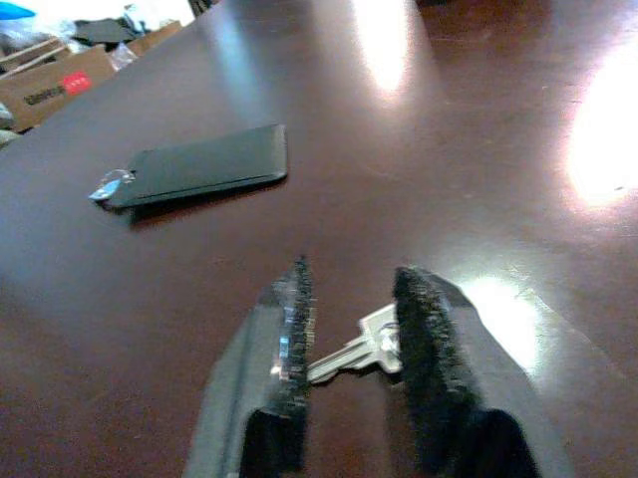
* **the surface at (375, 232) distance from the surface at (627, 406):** 10.6 centimetres
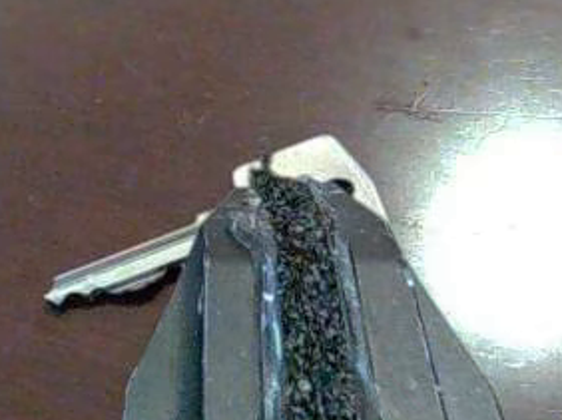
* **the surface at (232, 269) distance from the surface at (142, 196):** 5.8 centimetres
